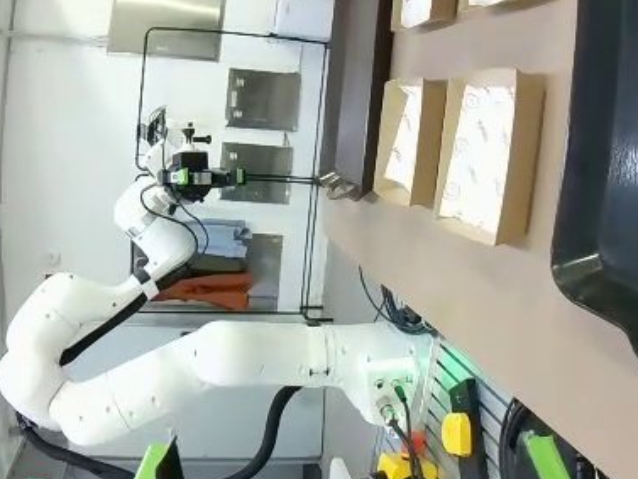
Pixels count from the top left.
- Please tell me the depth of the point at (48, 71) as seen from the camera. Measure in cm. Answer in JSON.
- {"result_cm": 398.5}
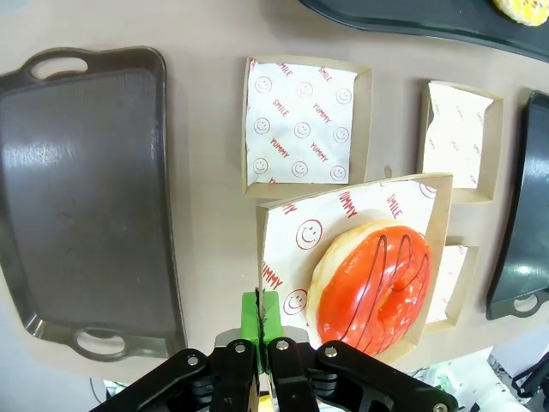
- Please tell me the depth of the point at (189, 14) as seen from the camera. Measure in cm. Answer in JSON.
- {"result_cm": 28.6}
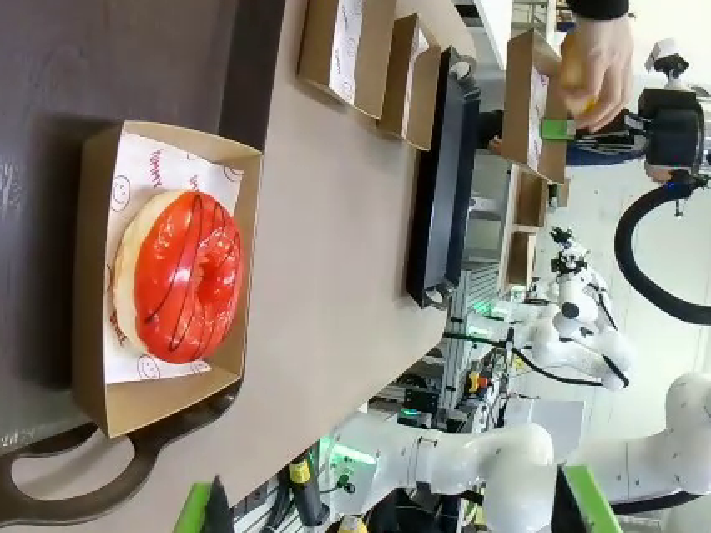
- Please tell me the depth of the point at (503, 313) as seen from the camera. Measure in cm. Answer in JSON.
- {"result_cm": 276.9}
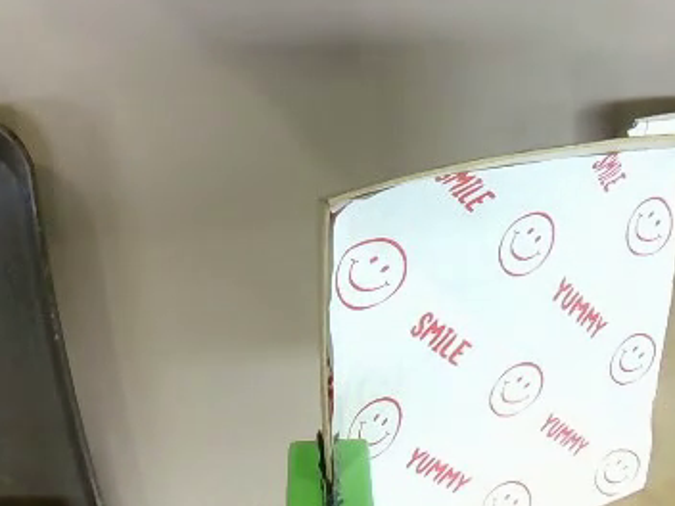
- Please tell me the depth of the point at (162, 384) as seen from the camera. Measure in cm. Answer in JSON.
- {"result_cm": 36.1}
